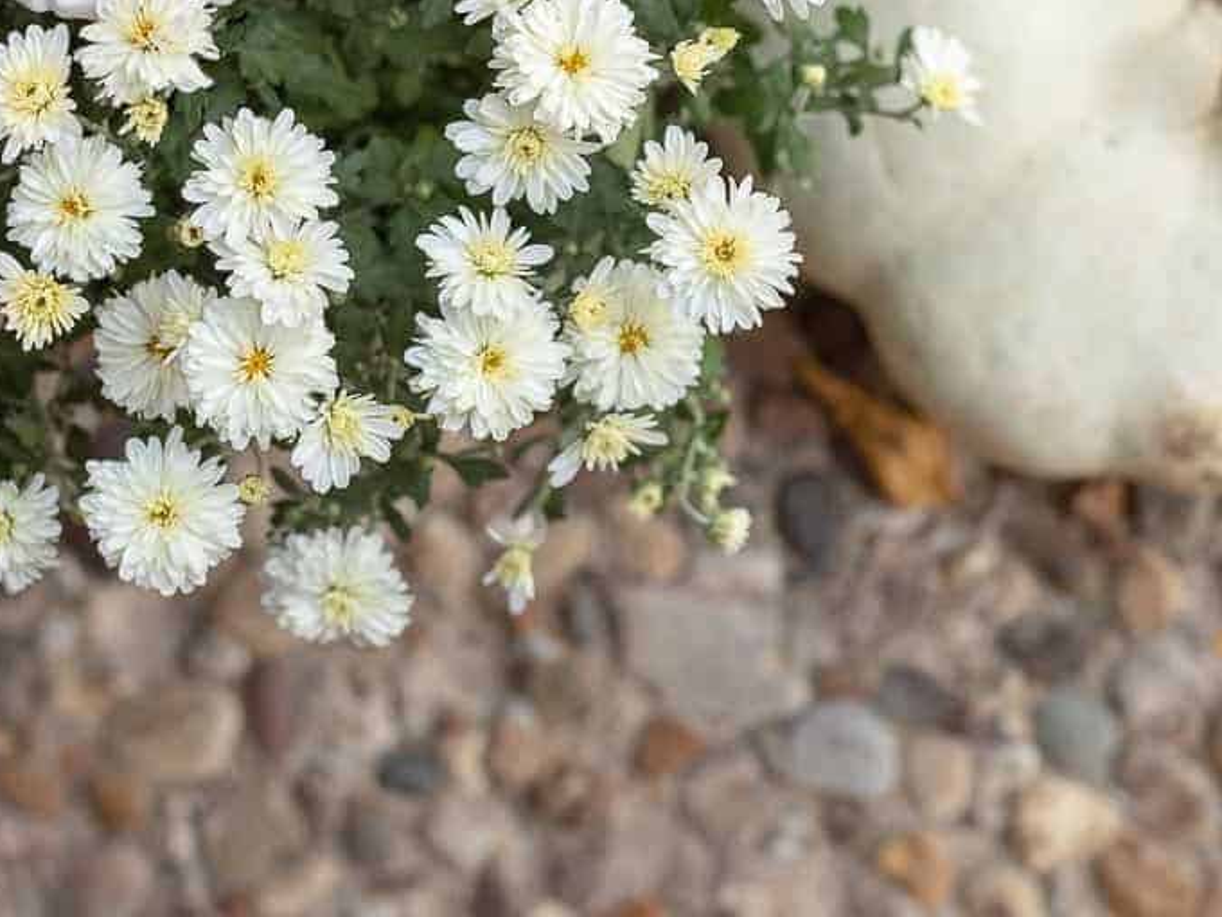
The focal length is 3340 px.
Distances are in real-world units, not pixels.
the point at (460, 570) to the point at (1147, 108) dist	30.4 centimetres
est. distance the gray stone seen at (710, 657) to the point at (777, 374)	9.9 centimetres
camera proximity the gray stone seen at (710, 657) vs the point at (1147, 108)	the point at (1147, 108)
